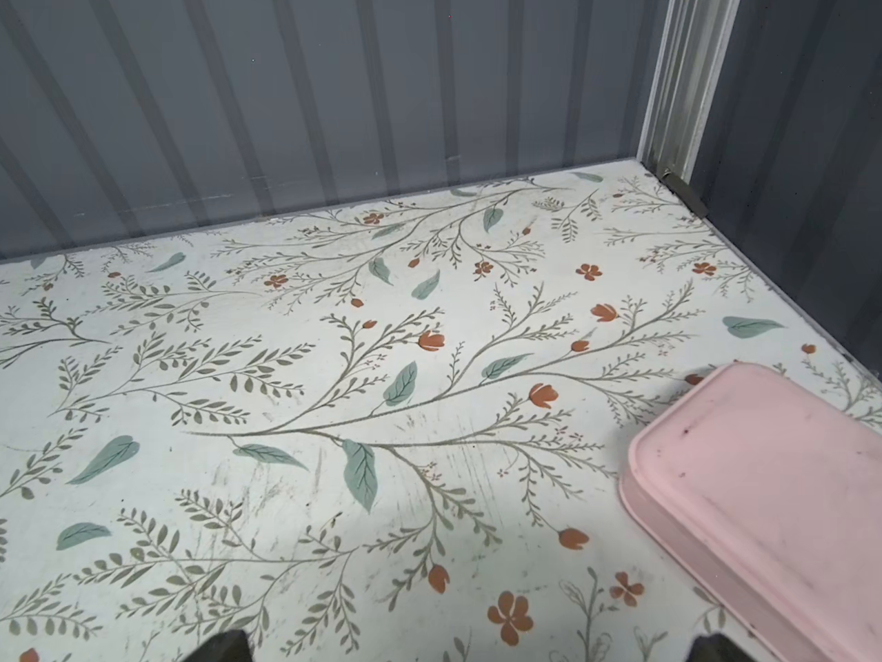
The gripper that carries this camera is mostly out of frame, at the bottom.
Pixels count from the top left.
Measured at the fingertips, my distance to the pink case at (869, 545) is 15.1 cm.
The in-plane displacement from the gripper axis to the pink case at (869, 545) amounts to 13.6 cm right and 2.7 cm down.
